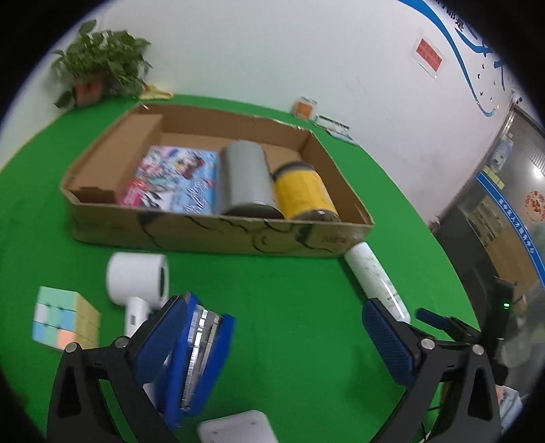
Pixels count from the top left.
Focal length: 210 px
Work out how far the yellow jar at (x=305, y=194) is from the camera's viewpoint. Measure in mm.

Approximately 249 mm.

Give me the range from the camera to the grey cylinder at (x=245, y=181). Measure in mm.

That's 237 mm.

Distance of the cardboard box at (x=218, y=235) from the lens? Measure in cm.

The cardboard box at (x=218, y=235) sits about 22.6 cm away.

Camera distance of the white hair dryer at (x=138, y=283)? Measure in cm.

15.6 cm.

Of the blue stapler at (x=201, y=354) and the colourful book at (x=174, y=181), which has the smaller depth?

the blue stapler

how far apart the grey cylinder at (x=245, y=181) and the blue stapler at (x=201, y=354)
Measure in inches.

About 7.4 in apart.

